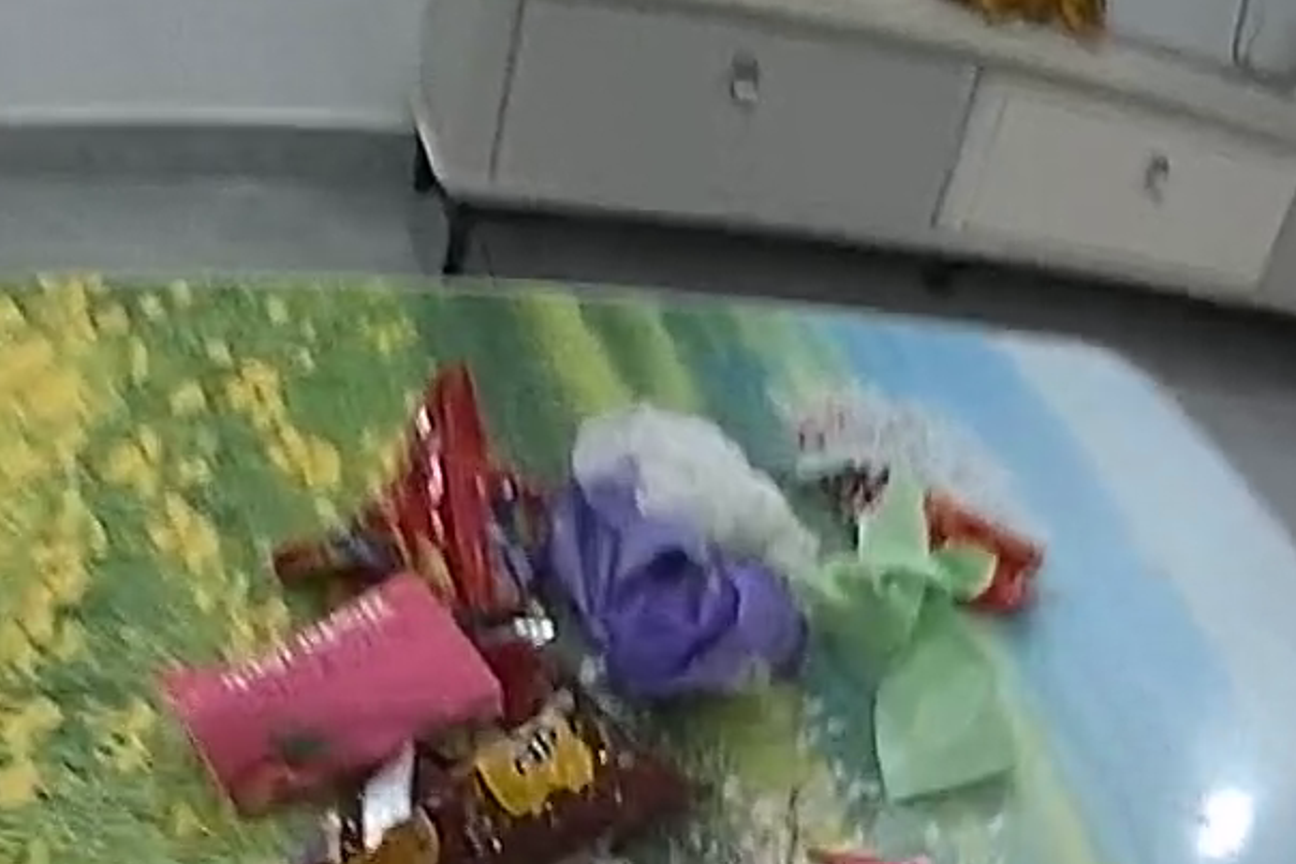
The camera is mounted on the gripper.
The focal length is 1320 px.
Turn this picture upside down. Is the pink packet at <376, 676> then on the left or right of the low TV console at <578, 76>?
Right
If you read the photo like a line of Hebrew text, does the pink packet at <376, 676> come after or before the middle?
After
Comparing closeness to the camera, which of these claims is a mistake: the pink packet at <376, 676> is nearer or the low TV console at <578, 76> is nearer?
The low TV console is nearer
